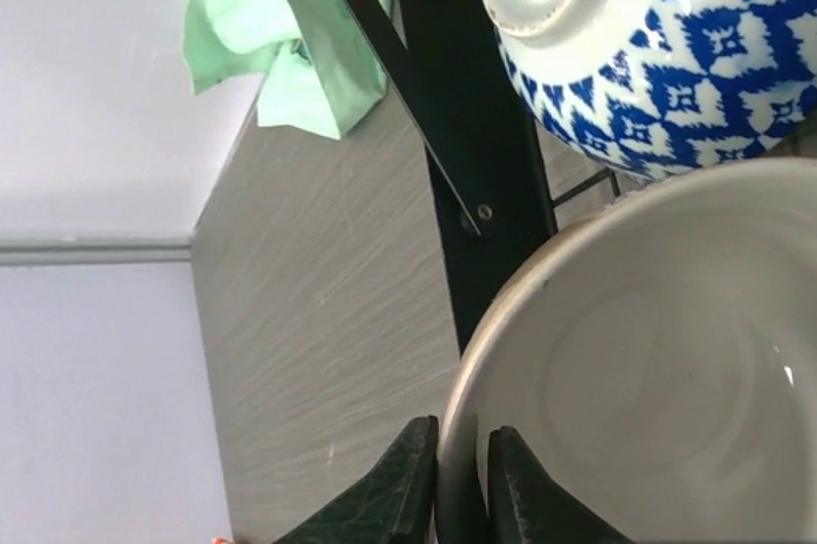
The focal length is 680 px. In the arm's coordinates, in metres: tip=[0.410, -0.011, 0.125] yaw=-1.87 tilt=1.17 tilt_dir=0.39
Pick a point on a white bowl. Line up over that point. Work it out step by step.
White bowl: at (749, 357)
Going straight down, the gripper lands at: (565, 421)
Gap right in the picture ≈ 0.023 m
Gap up in the picture ≈ 0.016 m
Picture right, in the arm's axes = (cos(yaw), sin(yaw)) = (cos(-1.87), sin(-1.87)) = (-0.295, -0.956)
Picture up, in the arm's axes = (-sin(yaw), cos(yaw)) = (0.956, -0.295)
Move = gap right × picture right + gap up × picture up = 0.023 × (-0.295, -0.956) + 0.016 × (0.956, -0.295) = (0.009, -0.027) m
New position = tip + move = (0.410, -0.011) + (0.009, -0.027) = (0.419, -0.038) m
Length of the move = √(0.009² + (-0.027)²) = 0.028 m
Lined up to begin with (within 0.02 m)? 0.028 ≥ 0.02, so no
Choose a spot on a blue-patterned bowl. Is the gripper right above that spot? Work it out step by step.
Blue-patterned bowl: at (675, 64)
Going straight down, the gripper lands at: (565, 421)
Gap right in the picture ≈ 0.018 m
Gap up in the picture ≈ 0.084 m
Picture right, in the arm's axes = (cos(yaw), sin(yaw)) = (cos(-1.87), sin(-1.87)) = (-0.295, -0.956)
Picture up, in the arm's axes = (-sin(yaw), cos(yaw)) = (0.956, -0.295)
Move = gap right × picture right + gap up × picture up = 0.018 × (-0.295, -0.956) + 0.084 × (0.956, -0.295) = (0.075, -0.042) m
New position = tip + move = (0.410, -0.011) + (0.075, -0.042) = (0.485, -0.053) m
Length of the move = √(0.075² + (-0.042)²) = 0.086 m
Lined up (within 0.02 m)? 0.086 ≥ 0.02, so no
